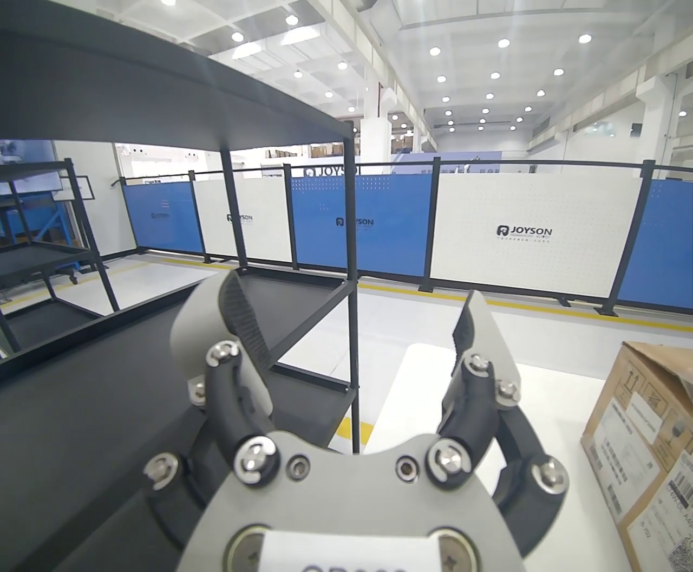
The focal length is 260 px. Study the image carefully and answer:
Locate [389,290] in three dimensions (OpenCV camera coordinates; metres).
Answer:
(0.368, 0.041, 2.620)

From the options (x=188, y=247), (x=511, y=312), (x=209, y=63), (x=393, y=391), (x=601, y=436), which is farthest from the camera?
(x=188, y=247)

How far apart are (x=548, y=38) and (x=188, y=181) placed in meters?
5.229

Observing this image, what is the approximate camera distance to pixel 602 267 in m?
1.983

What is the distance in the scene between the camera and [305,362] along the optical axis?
1553mm

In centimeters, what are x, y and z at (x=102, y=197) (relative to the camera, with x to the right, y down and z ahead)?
(-355.6, -126.0, 344.8)

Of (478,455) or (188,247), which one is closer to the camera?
(478,455)

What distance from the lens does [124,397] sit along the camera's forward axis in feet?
0.943

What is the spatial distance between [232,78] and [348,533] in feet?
1.127

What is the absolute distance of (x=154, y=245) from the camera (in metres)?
3.776

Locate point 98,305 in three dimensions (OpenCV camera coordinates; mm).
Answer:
(-2336, 172, 2247)

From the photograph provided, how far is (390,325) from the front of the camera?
1.963 metres

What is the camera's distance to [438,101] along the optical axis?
4.988 m

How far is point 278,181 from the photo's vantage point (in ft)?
8.840

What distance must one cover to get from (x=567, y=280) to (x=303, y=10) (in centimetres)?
414.8

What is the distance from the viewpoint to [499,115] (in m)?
4.771

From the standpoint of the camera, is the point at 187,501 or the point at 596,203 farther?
the point at 596,203

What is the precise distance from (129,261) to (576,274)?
532.8 centimetres

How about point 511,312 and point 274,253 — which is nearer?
point 511,312

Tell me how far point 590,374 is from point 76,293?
438.9cm

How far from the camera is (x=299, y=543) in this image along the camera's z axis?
46 millimetres

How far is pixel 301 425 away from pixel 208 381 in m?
0.680

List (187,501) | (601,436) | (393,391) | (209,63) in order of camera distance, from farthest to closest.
(393,391), (601,436), (209,63), (187,501)
